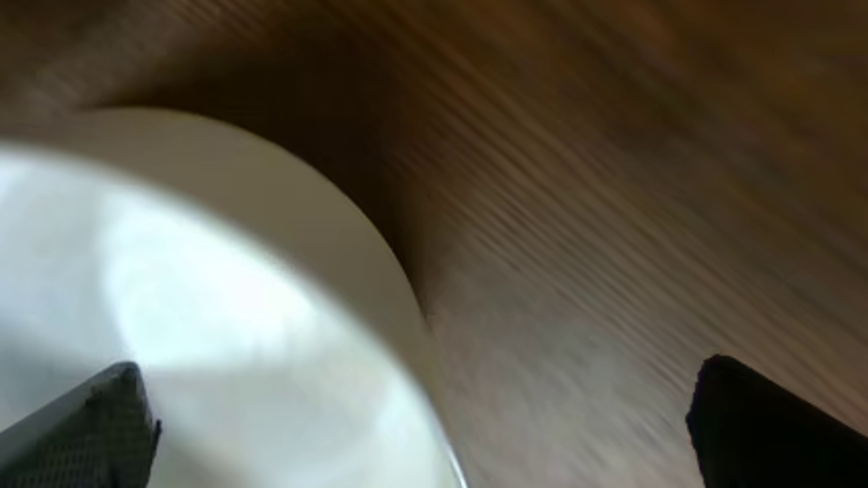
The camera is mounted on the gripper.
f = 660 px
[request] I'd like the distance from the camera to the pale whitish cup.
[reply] Close to 131 mm.
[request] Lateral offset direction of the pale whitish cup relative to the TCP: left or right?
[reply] It's left for the pale whitish cup.
